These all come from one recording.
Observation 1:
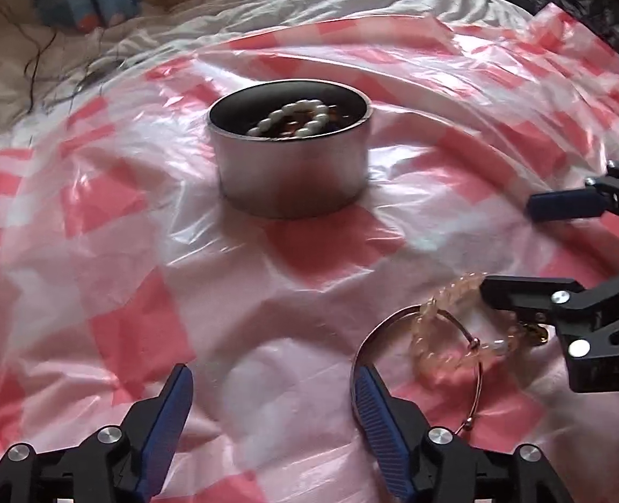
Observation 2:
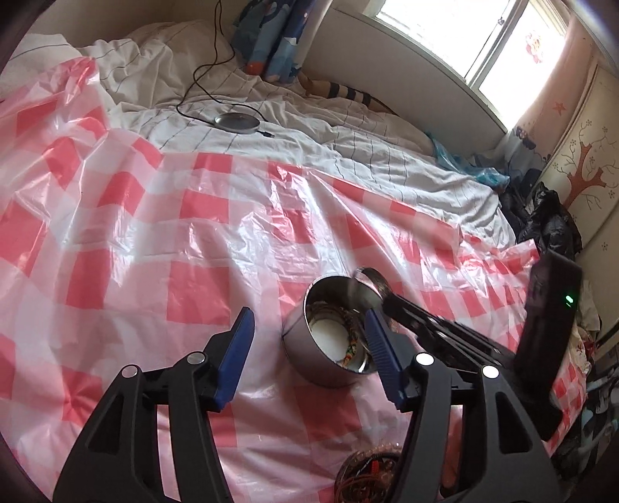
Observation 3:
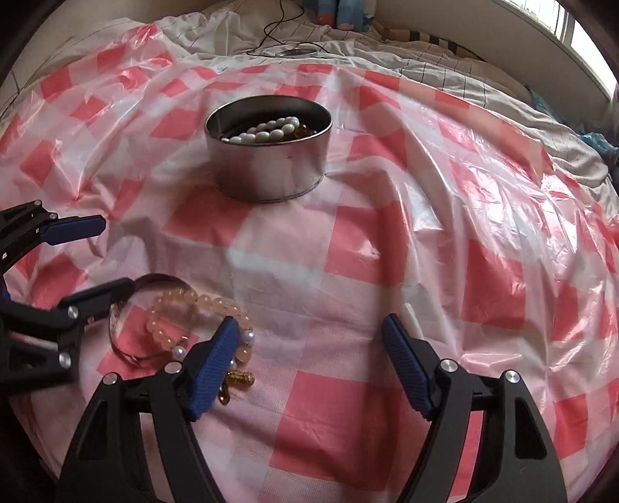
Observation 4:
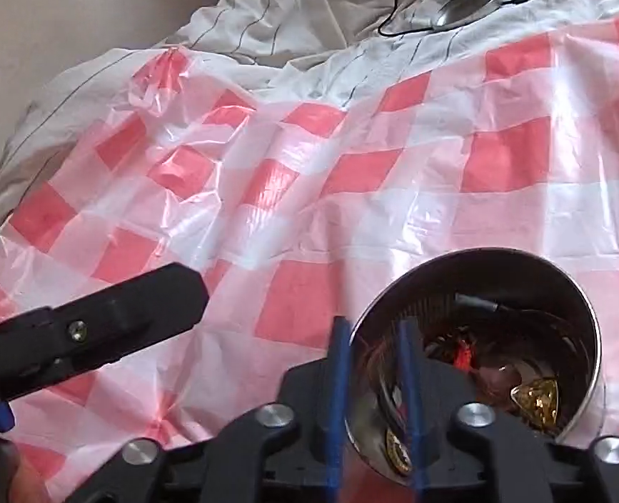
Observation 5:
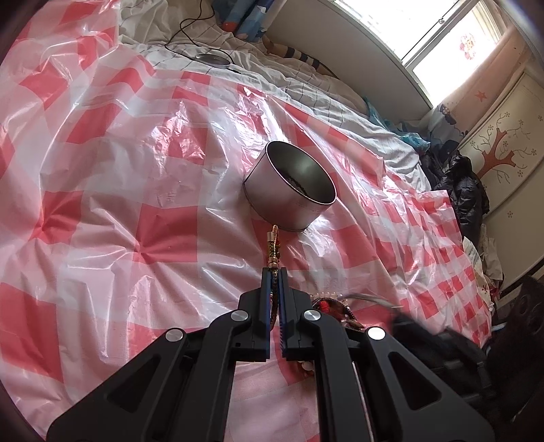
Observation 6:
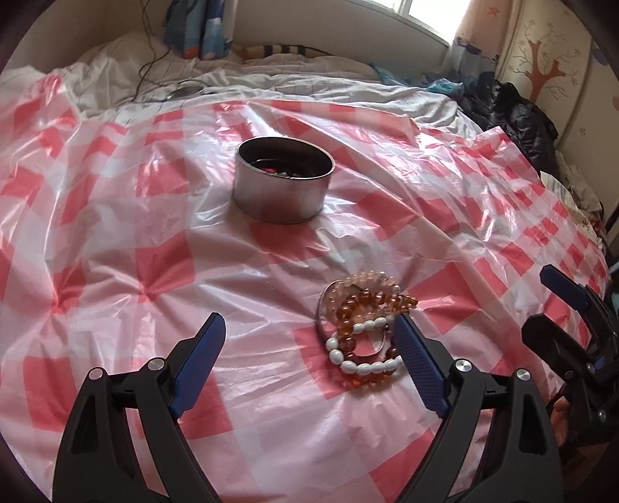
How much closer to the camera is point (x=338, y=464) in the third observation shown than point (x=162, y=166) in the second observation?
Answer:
208 mm.
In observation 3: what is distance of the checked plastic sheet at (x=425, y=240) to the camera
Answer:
139 mm.
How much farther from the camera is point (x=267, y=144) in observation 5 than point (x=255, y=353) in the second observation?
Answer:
35 mm.
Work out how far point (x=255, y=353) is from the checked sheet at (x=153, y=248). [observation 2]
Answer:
135 mm.
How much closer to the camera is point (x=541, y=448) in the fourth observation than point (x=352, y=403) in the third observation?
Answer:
28 mm.
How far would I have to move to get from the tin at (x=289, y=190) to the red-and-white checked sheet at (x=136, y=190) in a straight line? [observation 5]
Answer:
139 mm.
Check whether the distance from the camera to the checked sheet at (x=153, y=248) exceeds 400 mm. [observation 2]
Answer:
No.
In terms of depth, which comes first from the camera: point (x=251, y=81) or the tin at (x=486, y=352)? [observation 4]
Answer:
The tin at (x=486, y=352).
